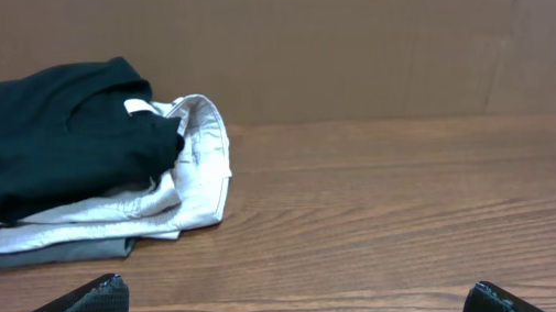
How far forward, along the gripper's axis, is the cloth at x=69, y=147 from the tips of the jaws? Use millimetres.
249 millimetres
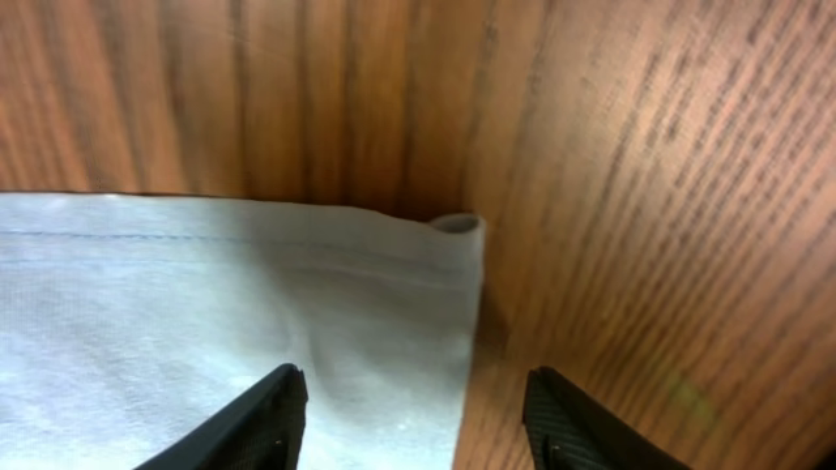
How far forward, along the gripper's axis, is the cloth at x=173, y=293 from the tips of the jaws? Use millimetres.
12 millimetres
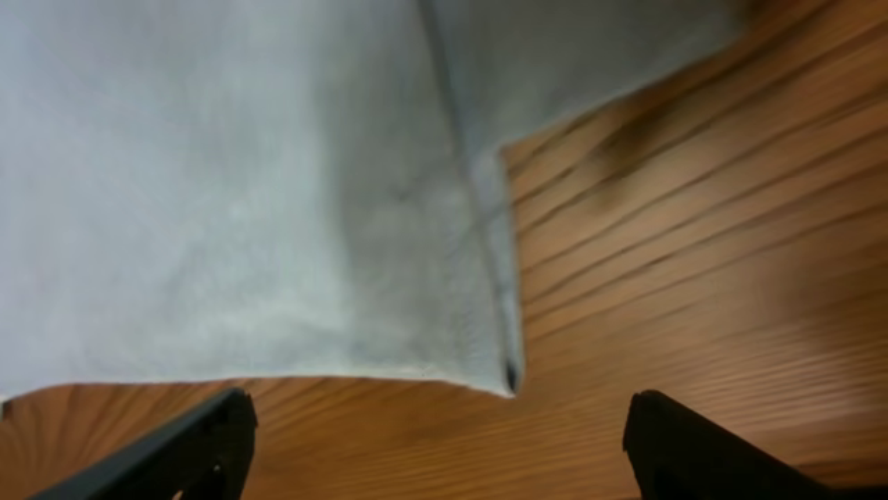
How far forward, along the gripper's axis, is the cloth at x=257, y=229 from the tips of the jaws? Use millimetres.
59 millimetres
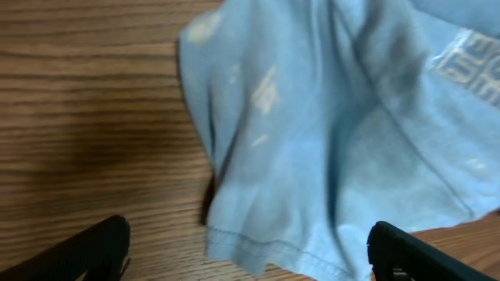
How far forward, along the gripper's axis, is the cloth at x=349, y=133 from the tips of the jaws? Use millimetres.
54 millimetres
